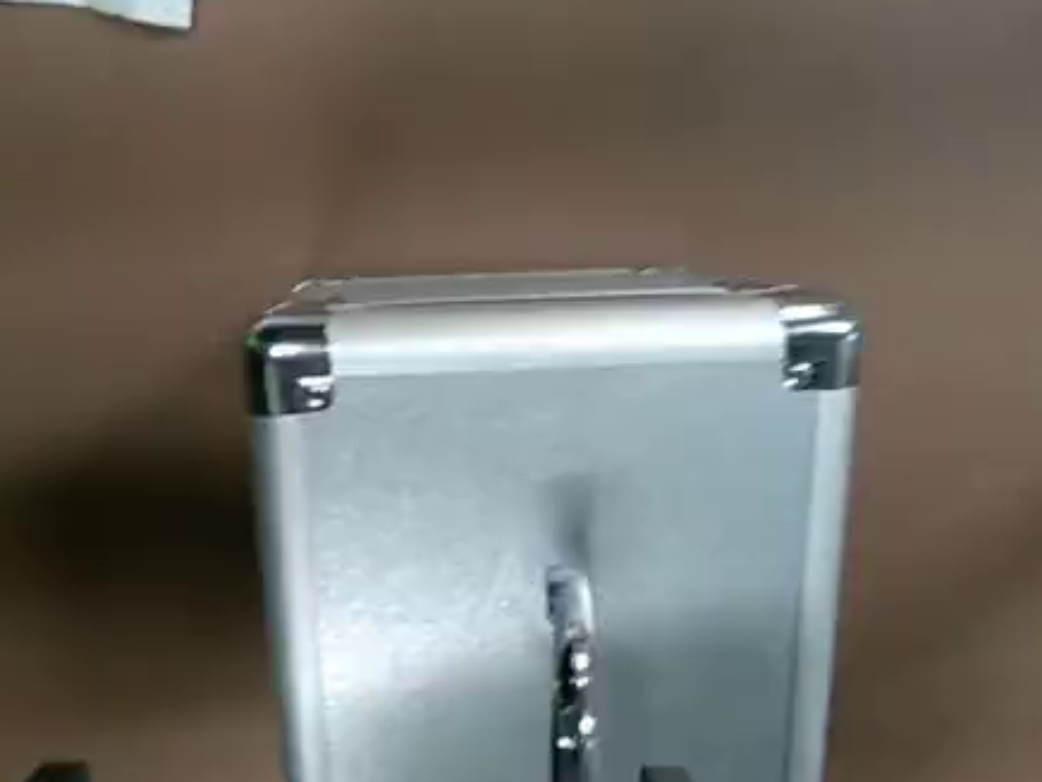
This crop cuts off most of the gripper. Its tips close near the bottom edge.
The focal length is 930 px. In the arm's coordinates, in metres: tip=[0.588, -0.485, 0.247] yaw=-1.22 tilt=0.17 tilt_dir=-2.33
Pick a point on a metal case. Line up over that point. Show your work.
Metal case: at (481, 443)
Going straight down, the gripper lands at: (367, 577)
Gap right in the image ~ 0.030 m
Gap up in the image ~ 0.036 m
Image right, in the arm's axes = (cos(yaw), sin(yaw)) = (cos(-1.22), sin(-1.22)) = (0.344, -0.939)
Image up, in the arm's axes = (-sin(yaw), cos(yaw)) = (0.939, 0.344)
Move = gap right * image right + gap up * image up = 0.030 * (0.344, -0.939) + 0.036 * (0.939, 0.344) = (0.044, -0.016) m
New position = tip + move = (0.588, -0.485) + (0.044, -0.016) = (0.632, -0.501) m
Length of the move = sqrt(0.044**2 + (-0.016)**2) = 0.047 m
Already lined up (within 0.02 m)? 0.047 >= 0.02, so no
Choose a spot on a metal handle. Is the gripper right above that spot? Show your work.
Metal handle: at (572, 740)
Going straight down, the gripper lands at: (367, 577)
Gap right in the image ~ 0.051 m
Gap up in the image ~ -0.038 m
Image right, in the arm's axes = (cos(yaw), sin(yaw)) = (cos(-1.22), sin(-1.22)) = (0.344, -0.939)
Image up, in the arm's axes = (-sin(yaw), cos(yaw)) = (0.939, 0.344)
Move = gap right * image right + gap up * image up = 0.051 * (0.344, -0.939) + (-0.038) * (0.939, 0.344) = (-0.018, -0.061) m
New position = tip + move = (0.588, -0.485) + (-0.018, -0.061) = (0.570, -0.546) m
Length of the move = sqrt((-0.018)**2 + (-0.061)**2) = 0.064 m
Lined up (within 0.02 m)? 0.064 >= 0.02, so no
